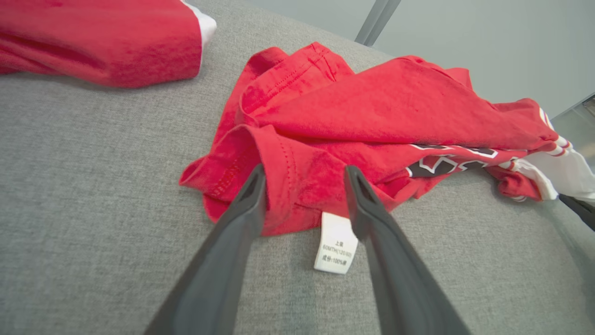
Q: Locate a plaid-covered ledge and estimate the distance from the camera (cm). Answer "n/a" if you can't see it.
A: n/a
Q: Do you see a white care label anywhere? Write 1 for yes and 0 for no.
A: 1
